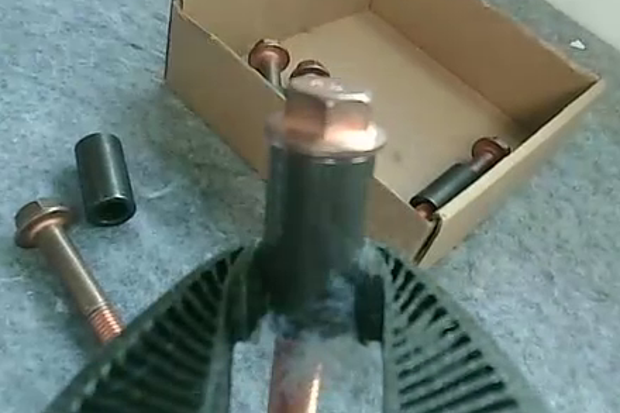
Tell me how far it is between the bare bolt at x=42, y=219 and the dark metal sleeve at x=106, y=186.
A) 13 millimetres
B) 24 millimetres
B) 24 millimetres
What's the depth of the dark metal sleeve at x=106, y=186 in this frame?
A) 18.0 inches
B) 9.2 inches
B) 9.2 inches
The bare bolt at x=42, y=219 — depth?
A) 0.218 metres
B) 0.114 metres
A) 0.218 metres
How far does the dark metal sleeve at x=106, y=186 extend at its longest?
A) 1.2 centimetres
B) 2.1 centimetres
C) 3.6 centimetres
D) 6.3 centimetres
C) 3.6 centimetres
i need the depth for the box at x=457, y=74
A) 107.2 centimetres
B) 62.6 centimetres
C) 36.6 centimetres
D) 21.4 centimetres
C) 36.6 centimetres
